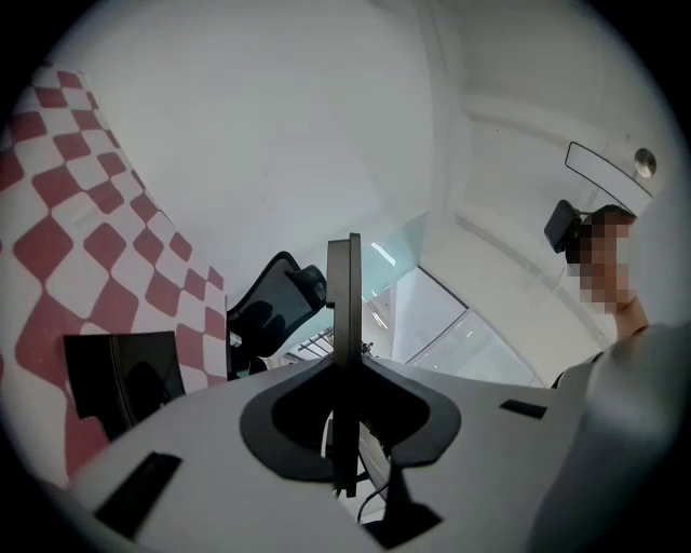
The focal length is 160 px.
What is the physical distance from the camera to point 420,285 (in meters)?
2.233

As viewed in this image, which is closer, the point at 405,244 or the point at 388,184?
the point at 388,184

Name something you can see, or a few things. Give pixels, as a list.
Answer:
- checked counter (66, 239)
- dark slab (119, 378)

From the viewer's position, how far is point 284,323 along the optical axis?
980 mm

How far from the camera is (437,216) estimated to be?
2007 millimetres

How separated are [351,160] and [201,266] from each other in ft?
3.427

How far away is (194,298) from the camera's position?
298mm

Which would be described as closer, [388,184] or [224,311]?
[224,311]

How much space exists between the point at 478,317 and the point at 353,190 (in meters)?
1.868

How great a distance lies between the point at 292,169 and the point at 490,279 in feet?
7.894

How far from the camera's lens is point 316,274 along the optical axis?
93.3 cm

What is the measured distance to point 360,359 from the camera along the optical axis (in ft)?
0.319

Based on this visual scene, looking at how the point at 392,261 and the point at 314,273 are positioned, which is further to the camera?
the point at 392,261

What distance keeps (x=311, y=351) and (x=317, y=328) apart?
118.8cm

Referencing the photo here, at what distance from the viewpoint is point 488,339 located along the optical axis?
53.69 inches

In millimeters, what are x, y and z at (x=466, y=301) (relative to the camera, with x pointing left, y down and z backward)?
(-1433, 272, -1628)

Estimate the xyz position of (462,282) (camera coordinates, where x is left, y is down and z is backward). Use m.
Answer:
(-1.490, 0.049, -1.784)

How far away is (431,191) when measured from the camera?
1444 mm
